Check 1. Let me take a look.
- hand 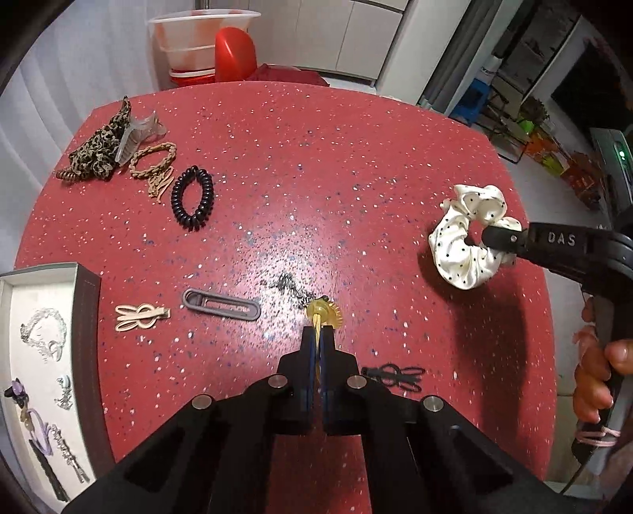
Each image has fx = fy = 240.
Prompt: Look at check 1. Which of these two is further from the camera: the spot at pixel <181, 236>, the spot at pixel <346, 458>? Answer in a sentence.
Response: The more distant is the spot at pixel <181, 236>.

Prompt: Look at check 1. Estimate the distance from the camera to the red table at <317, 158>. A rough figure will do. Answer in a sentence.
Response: Its depth is about 9 inches.

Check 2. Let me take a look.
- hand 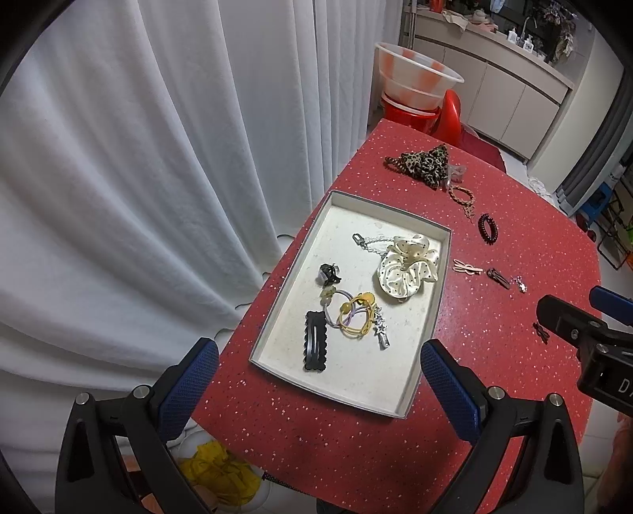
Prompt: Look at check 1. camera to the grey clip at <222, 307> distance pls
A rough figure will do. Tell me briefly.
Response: Maybe 7 inches.

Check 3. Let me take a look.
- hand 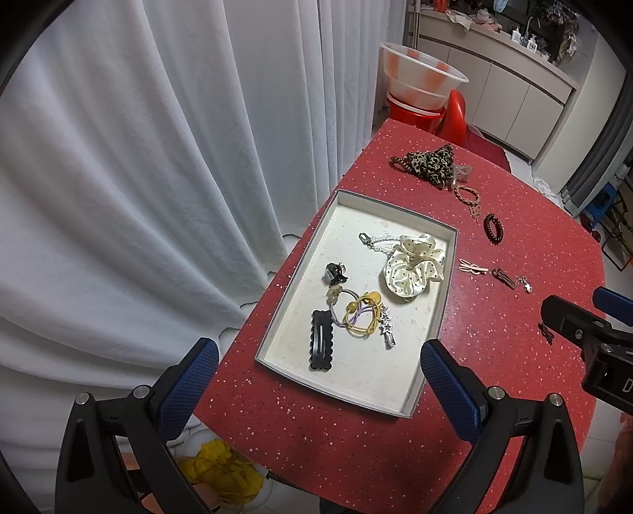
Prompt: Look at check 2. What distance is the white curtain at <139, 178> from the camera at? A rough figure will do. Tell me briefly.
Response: About 12 inches.

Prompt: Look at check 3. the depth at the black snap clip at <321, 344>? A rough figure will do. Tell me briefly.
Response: Looks like 12 inches.

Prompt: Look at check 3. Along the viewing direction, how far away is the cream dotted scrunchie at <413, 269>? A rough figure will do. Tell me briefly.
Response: Around 13 inches.

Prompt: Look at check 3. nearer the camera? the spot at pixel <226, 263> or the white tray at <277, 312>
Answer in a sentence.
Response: The white tray at <277, 312> sits closer.

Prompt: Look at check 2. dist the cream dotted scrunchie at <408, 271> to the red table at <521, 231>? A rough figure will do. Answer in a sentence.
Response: My estimate is 13 inches.

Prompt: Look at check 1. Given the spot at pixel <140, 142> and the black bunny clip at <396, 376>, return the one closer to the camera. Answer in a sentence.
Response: The black bunny clip at <396, 376> is closest.

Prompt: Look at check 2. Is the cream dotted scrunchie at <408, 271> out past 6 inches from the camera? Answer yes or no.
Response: yes

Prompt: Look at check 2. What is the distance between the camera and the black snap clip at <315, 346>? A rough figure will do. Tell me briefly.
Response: Looks like 12 inches.

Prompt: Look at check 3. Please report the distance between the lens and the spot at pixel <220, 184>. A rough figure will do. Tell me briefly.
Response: 19 inches.

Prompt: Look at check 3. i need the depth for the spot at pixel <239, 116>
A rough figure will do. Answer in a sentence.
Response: It's roughly 14 inches from the lens.

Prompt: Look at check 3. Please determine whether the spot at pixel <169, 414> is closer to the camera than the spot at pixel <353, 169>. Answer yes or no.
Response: yes

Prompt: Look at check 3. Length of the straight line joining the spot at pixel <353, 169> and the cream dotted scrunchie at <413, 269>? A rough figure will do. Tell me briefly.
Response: 9 inches

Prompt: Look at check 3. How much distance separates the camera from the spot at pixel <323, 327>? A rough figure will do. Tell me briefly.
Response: Roughly 13 inches from the viewpoint.

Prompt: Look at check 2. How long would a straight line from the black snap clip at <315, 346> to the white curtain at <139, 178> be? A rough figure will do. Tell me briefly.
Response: Close to 15 inches.

